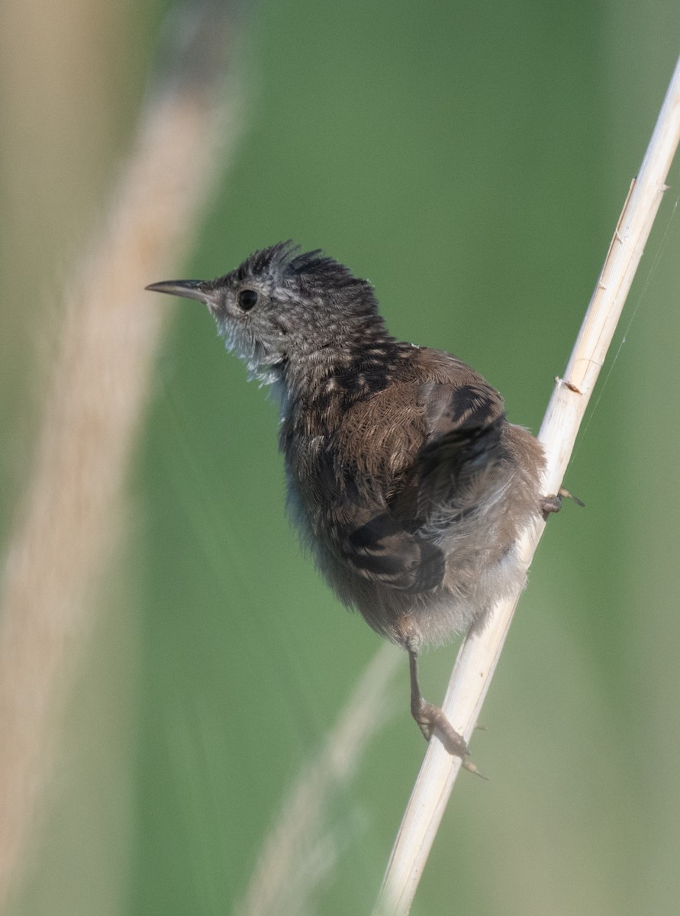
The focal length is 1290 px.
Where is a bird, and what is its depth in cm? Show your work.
Position in the image: (381, 453)
Edge pixels: (264, 248), (465, 754)
Size in the image = √((465 − 264)² + (754 − 248)²) = 544 px
Actual size ≈ 10.0 cm
Distance = focal length × actual size / size in the image = 1290 × 10.0 / 544 = 23.7 cm
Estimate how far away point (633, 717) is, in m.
0.220
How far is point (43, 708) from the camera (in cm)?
18.6
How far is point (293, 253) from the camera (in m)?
0.266
